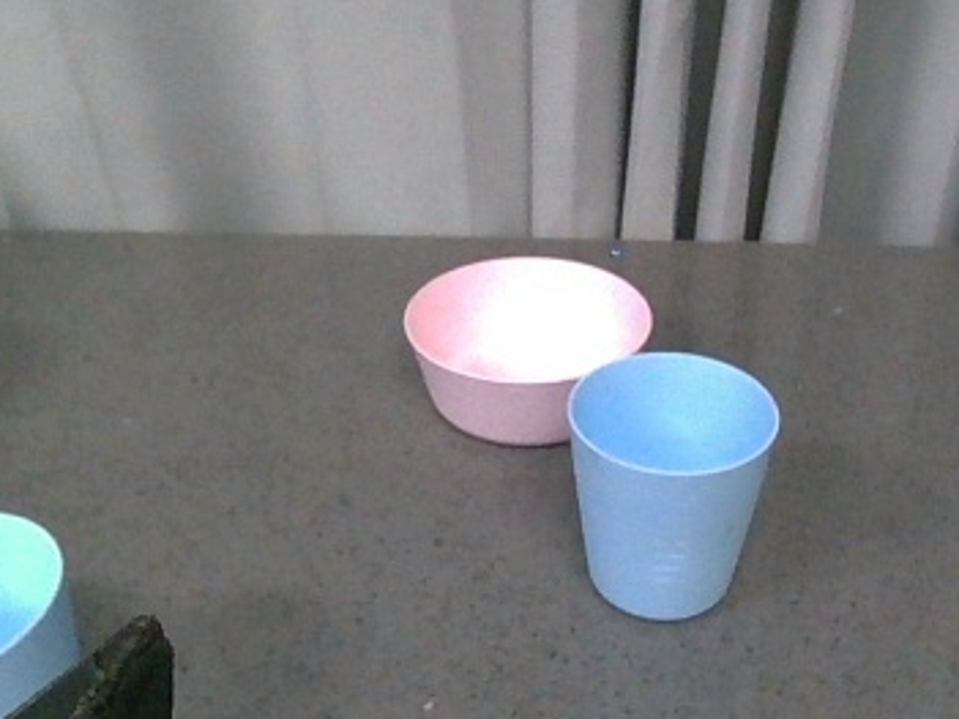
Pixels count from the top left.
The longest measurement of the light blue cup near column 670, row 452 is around 0.103 m.
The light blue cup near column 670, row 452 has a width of 0.065 m.
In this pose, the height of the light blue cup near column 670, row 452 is 0.080 m.
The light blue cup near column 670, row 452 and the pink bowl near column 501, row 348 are 0.161 m apart.
